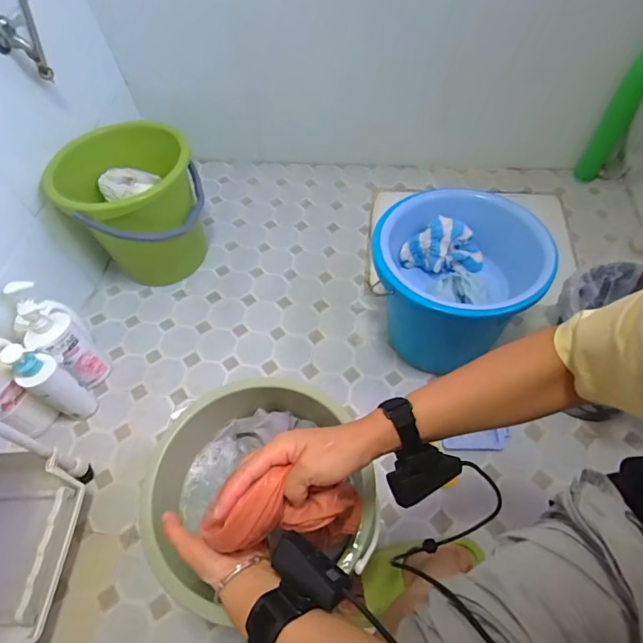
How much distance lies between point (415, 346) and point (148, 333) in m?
0.674

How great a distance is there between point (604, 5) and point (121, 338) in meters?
1.492

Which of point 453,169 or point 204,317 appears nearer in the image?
point 204,317

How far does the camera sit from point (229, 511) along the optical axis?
1.217ft

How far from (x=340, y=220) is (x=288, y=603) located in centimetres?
107.2

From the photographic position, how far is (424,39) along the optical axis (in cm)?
122.2

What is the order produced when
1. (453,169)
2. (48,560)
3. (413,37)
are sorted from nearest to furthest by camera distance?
(48,560) → (413,37) → (453,169)

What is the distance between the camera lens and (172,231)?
0.994 m

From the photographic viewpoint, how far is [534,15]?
3.563ft

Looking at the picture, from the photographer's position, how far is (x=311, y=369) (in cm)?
100.3

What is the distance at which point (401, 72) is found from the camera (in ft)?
4.538

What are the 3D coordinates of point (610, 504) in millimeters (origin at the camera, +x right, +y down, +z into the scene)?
(258, 163, 377)

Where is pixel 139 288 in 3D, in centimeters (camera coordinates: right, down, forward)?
(-49.3, -8.8, 114.2)

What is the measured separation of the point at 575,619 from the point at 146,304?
1072 mm

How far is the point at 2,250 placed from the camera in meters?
0.987

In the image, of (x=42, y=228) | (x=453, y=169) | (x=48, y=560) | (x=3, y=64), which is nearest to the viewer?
(x=48, y=560)

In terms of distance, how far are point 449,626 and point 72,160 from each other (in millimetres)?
1152

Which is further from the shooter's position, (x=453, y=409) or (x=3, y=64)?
(x=3, y=64)

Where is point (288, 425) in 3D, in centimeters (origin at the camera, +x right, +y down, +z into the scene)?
(-5.4, 16.8, 68.4)

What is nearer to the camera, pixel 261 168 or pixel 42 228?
pixel 42 228

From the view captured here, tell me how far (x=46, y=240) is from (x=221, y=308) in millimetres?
448

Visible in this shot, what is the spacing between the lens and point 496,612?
13.69 inches

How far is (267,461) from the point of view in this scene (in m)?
0.391
